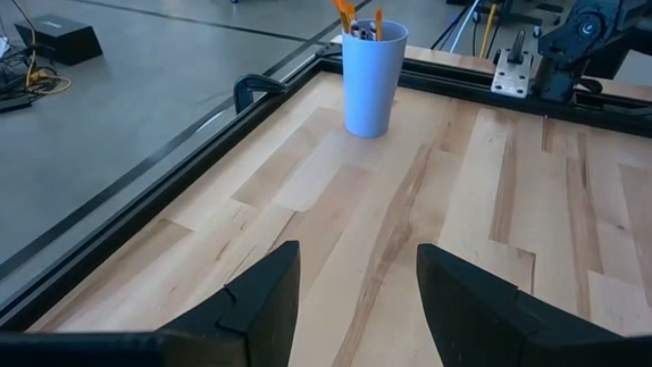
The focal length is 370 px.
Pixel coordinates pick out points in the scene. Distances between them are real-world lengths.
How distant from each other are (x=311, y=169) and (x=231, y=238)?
0.130 metres

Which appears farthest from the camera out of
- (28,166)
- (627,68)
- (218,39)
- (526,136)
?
(218,39)

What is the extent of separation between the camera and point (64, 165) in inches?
71.27

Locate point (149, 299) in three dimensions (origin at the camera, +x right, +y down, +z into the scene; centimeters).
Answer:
(-14.9, 9.8, 30.5)

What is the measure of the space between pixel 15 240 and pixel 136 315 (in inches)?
62.42

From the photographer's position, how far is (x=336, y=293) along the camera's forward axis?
310mm

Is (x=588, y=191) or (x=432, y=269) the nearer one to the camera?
(x=432, y=269)

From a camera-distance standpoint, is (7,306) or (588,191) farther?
(588,191)

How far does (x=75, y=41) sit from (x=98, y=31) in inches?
24.50

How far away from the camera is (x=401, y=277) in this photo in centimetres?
32.3

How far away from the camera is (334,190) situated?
411 millimetres

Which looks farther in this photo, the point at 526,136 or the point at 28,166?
the point at 28,166

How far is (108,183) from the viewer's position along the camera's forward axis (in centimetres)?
170.9

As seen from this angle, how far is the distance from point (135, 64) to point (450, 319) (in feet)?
10.187

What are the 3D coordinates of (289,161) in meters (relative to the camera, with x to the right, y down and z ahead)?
(-0.045, -0.026, 0.449)

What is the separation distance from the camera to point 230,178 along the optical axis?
424 mm

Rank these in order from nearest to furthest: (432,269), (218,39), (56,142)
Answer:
1. (432,269)
2. (56,142)
3. (218,39)

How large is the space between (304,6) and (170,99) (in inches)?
79.90

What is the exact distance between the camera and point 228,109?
2220mm

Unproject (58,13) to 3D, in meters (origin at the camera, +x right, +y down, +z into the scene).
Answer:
(-2.485, -1.581, 3.421)

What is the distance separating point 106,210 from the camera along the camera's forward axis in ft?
5.159

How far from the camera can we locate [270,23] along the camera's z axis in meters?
3.351

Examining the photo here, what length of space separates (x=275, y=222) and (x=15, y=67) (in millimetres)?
3079
